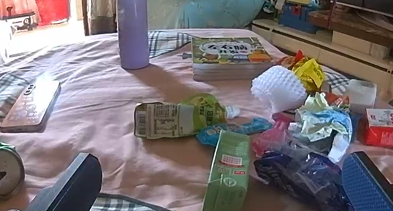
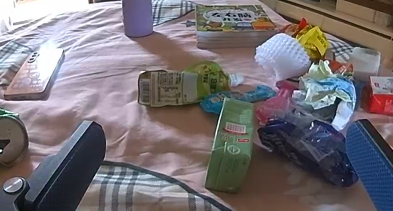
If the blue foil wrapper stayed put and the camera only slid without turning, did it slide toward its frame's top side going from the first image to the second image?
no
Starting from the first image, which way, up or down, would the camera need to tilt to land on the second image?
down
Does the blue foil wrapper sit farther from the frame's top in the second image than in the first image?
no
